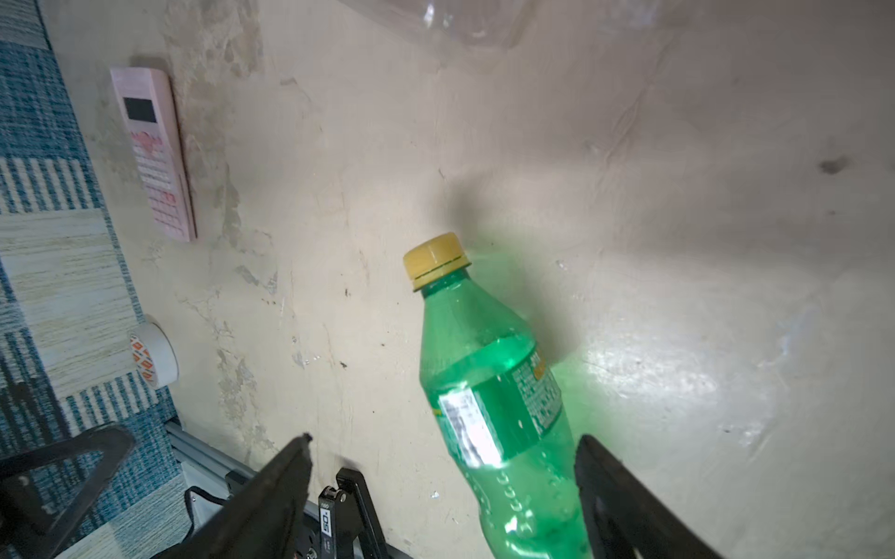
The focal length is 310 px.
Prompt: so where's the green bottle relative to the camera? x, y, z please, in cm, axes x right, y down, z forward.
Response: (1.9, 4.0, 13.3)

